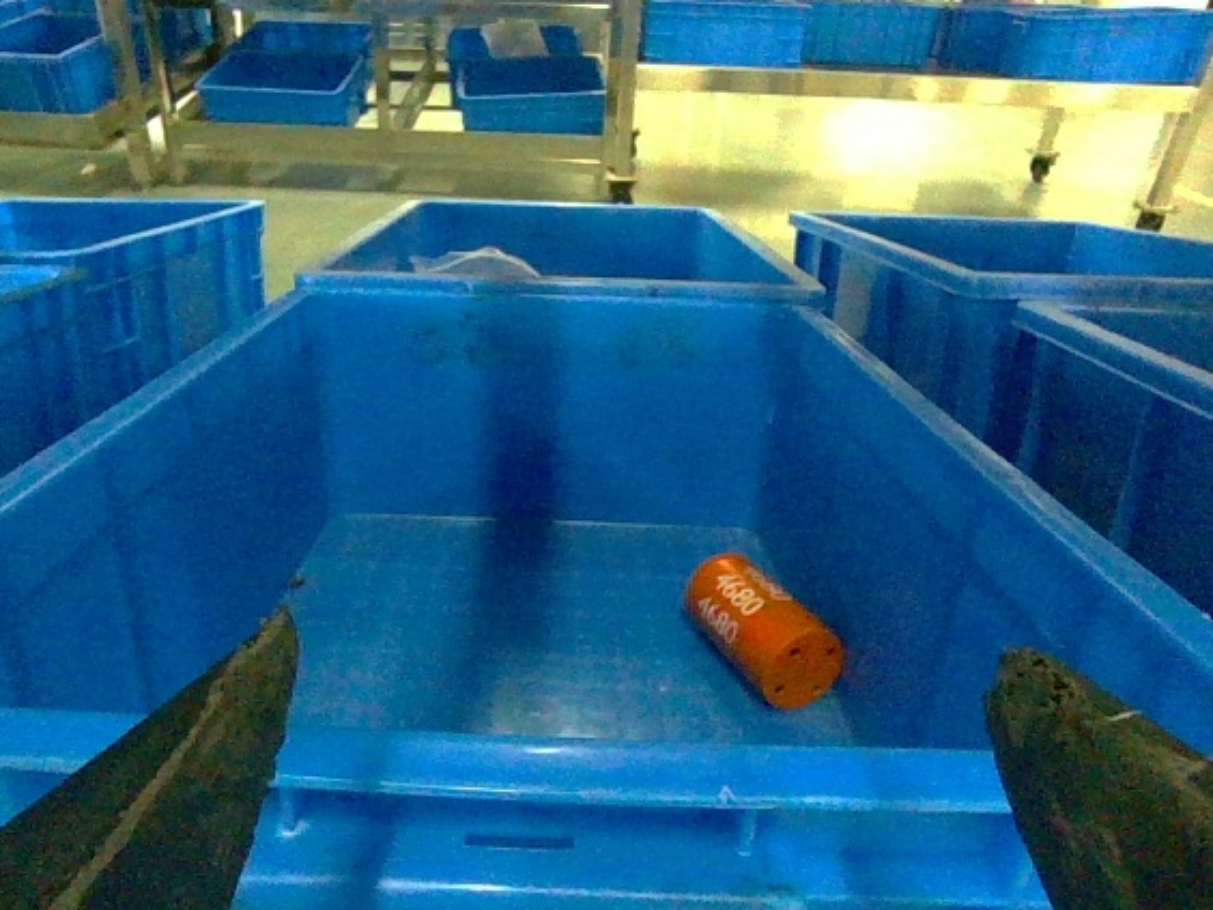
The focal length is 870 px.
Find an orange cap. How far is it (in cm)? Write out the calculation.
Position in the image: (766, 633)
Edges: (700, 566), (824, 691)
Apparent size = sqrt((824 - 700)**2 + (691 - 566)**2) = 176 px
Actual size ~ 8.9 cm
Distance from the camera = focal length * actual size / apparent size = 870 * 8.9 / 176 = 44.0 cm
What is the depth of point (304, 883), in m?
0.165
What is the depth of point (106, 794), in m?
0.072
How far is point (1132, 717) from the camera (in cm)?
8.3
